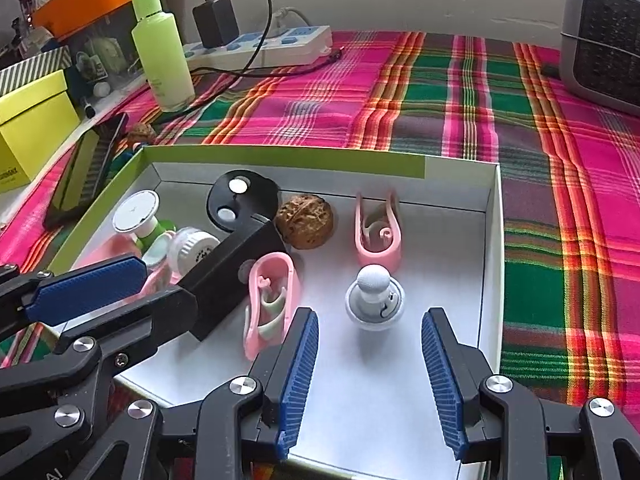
If the grey heater had to be moved to sit on the centre marker, should it go right or left?
left
Would a rightward swipe starting at the grey heater, as seen by the camera, head toward the walnut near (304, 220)?
no
